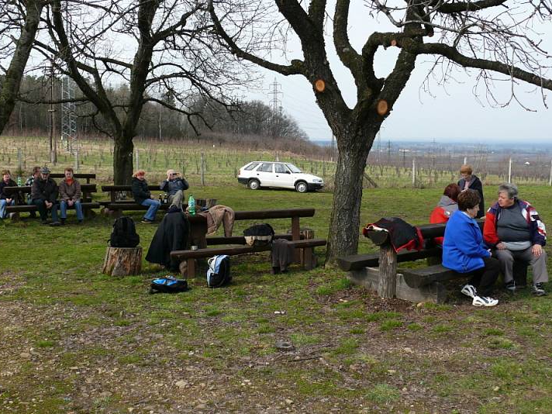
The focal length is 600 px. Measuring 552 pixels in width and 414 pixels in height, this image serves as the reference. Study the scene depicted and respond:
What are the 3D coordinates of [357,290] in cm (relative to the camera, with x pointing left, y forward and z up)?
(-95, 705, -98)

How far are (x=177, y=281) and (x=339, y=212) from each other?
2.34 m

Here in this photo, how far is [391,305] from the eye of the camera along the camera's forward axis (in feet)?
21.1

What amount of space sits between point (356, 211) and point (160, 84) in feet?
34.1

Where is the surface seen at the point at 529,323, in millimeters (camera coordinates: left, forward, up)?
(-2391, 5679, -1102)

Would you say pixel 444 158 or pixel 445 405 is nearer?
pixel 445 405

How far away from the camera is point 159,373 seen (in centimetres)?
476

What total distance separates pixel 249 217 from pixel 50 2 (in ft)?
22.4

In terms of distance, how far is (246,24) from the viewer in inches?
428

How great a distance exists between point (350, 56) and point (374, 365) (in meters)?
4.34

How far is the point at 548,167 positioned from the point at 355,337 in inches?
1465

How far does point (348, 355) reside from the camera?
5063 mm

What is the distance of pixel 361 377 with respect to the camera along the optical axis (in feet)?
15.1

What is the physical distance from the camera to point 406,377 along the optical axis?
4575 mm

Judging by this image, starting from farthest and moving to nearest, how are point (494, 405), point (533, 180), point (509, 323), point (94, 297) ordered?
1. point (533, 180)
2. point (94, 297)
3. point (509, 323)
4. point (494, 405)

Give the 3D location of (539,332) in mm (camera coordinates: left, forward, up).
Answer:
(-2382, 5425, -1130)

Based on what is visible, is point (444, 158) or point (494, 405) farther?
point (444, 158)

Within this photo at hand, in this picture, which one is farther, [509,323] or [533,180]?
[533,180]

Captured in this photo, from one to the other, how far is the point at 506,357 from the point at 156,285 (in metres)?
4.17

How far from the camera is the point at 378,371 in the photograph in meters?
4.70

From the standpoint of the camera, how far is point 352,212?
806 centimetres

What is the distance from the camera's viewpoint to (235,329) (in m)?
5.86

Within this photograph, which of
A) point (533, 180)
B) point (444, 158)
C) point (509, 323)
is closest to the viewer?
point (509, 323)
